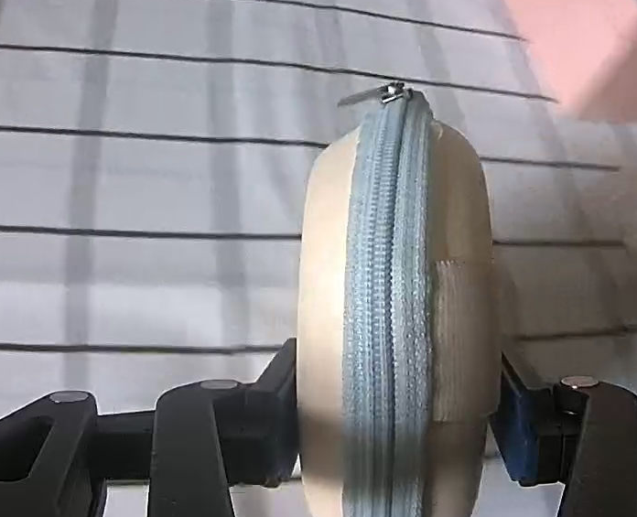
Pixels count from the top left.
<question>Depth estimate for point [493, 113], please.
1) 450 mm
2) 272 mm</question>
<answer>2</answer>
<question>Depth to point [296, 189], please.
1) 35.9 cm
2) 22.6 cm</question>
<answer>2</answer>
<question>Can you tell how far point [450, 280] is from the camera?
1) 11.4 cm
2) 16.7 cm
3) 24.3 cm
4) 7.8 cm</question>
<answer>1</answer>
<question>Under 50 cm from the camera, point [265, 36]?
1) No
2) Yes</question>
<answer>2</answer>
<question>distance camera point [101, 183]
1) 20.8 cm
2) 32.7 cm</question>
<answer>1</answer>
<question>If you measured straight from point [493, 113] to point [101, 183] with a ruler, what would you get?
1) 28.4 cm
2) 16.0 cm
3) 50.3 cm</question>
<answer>2</answer>
